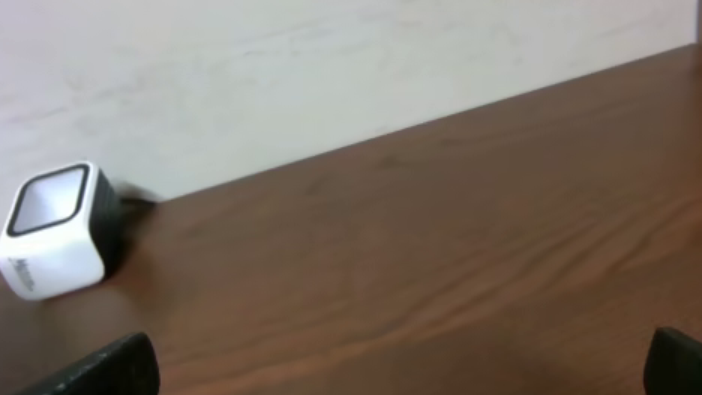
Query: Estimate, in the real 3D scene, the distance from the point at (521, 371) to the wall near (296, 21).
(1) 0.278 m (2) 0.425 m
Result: 2
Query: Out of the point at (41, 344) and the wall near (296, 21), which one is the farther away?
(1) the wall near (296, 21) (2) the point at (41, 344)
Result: 1
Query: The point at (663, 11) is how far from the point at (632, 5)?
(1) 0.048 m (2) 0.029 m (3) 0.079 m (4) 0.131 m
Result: 1
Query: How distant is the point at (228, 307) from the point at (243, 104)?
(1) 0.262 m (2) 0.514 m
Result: 1
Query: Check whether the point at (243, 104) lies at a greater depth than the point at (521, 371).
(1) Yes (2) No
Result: 1
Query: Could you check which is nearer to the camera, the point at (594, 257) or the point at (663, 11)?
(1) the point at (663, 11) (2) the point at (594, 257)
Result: 2
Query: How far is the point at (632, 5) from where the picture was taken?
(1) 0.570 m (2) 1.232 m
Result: 1
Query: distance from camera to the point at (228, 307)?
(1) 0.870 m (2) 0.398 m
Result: 2
